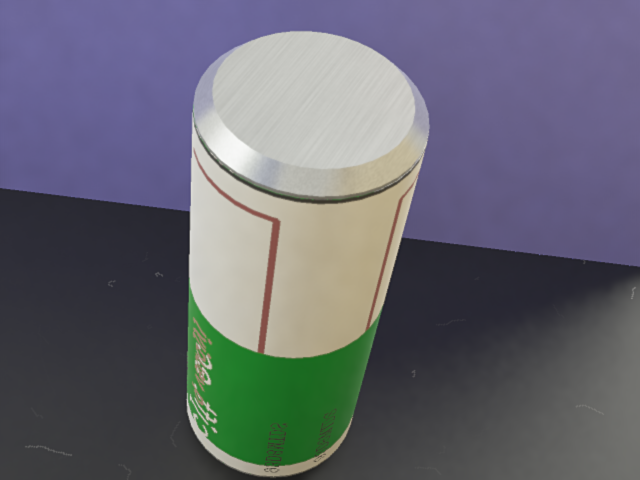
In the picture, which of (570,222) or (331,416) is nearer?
(331,416)

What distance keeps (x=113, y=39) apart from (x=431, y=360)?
0.490 ft

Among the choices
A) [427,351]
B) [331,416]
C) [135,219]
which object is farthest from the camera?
[135,219]

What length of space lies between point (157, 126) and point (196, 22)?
0.048 m

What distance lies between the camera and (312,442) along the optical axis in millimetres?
289

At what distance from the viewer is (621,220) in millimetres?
359

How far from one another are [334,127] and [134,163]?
0.157m

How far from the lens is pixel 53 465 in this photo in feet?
0.979

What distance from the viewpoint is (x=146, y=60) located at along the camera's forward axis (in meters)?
0.316

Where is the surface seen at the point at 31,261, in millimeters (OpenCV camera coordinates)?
(-101, 8, 347)

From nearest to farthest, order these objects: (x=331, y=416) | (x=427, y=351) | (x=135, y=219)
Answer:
(x=331, y=416) < (x=427, y=351) < (x=135, y=219)

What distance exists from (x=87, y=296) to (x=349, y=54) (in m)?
0.154

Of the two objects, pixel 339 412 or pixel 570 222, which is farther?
pixel 570 222

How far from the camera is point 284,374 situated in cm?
25.6

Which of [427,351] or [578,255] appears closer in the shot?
[427,351]

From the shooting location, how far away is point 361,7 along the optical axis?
0.971 ft

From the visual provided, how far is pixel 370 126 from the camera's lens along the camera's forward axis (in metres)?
0.214

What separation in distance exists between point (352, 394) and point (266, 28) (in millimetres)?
114

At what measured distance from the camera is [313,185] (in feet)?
0.669

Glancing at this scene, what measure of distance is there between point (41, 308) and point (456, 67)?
159 millimetres

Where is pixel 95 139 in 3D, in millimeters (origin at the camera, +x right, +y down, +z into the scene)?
(-78, -35, 345)

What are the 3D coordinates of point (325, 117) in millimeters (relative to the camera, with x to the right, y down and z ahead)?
(1, -27, 214)

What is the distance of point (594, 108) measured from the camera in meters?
0.320
